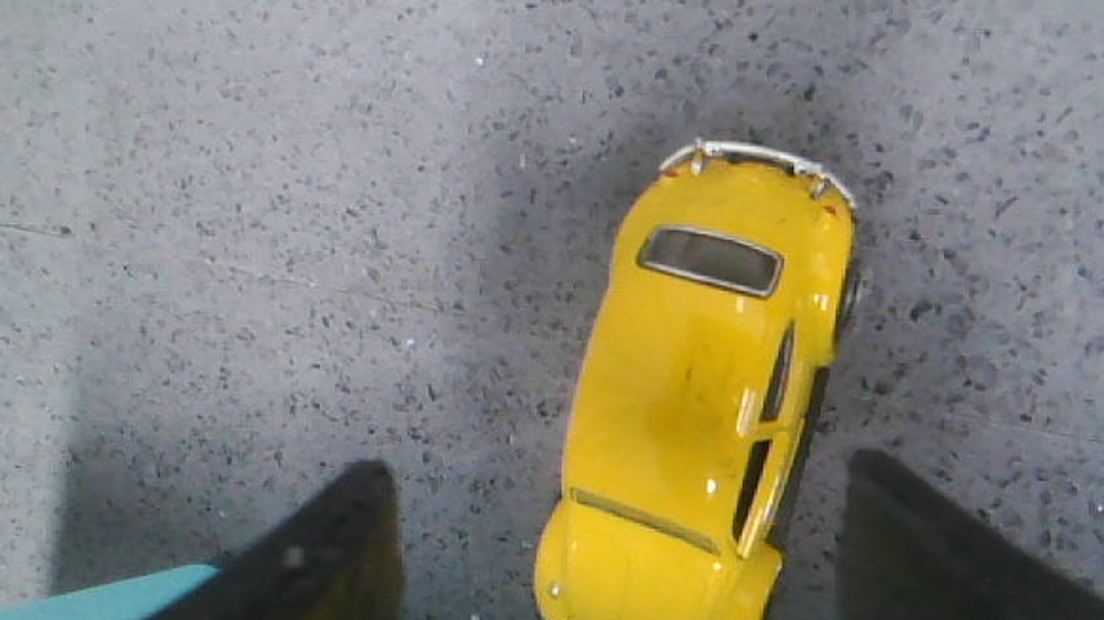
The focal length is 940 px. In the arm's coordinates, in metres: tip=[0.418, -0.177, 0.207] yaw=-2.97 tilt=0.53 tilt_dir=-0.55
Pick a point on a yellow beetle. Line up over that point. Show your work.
Yellow beetle: at (729, 297)
Where the gripper would land: (715, 492)
Offset right in the image ≈ 0.000 m
Offset up in the image ≈ 0.034 m
Image right, in the arm's axes = (cos(yaw), sin(yaw)) = (cos(-2.97), sin(-2.97)) = (-0.985, -0.171)
Image up, in the arm's axes = (-sin(yaw), cos(yaw)) = (0.171, -0.985)
Move = offset right × image right + offset up × image up = 0.000 × (-0.985, -0.171) + 0.034 × (0.171, -0.985) = (0.006, -0.033) m
Target = tip + move = (0.418, -0.177) + (0.006, -0.033) = (0.424, -0.210) m
Length of the move = √(0.006² + (-0.033)²) = 0.034 m
Lined up before the move (within 0.02 m)? 0.034 ≥ 0.02, so no
